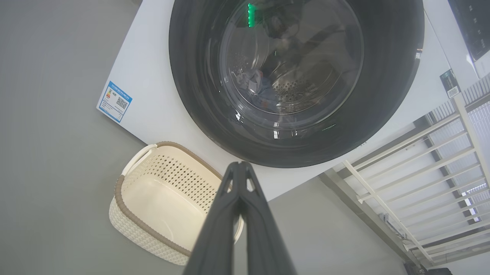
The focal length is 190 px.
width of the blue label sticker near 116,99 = 7.0 centimeters
